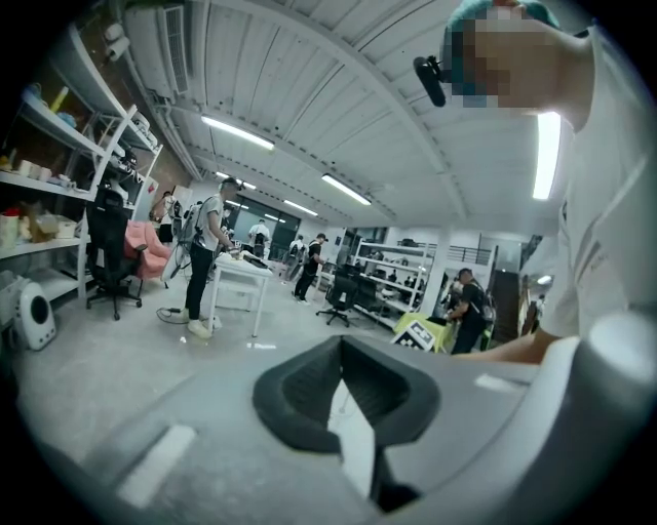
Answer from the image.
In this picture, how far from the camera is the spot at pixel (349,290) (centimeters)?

Around 285.0 cm

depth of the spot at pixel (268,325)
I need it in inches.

Around 82.0 in

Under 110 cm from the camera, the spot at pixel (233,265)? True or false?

False

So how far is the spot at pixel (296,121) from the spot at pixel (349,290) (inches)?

Around 119.5 in

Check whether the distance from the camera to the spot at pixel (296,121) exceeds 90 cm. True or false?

True

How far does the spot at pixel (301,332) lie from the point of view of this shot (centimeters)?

Around 220.0 cm

